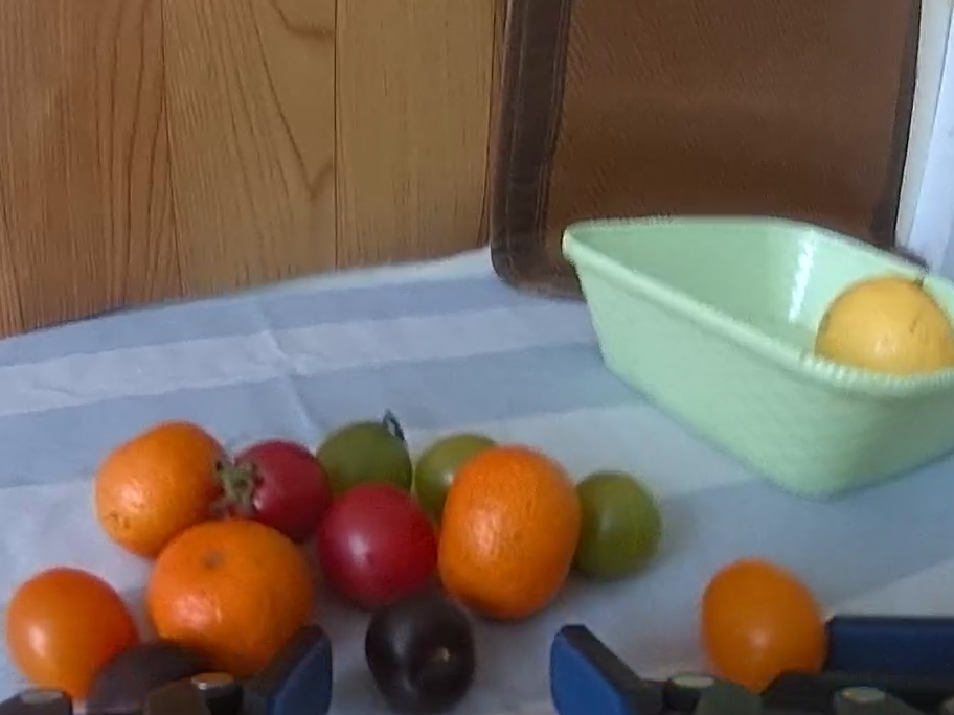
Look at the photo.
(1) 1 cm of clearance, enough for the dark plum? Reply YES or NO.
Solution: NO
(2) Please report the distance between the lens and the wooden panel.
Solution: Roughly 29.9 cm from the viewpoint.
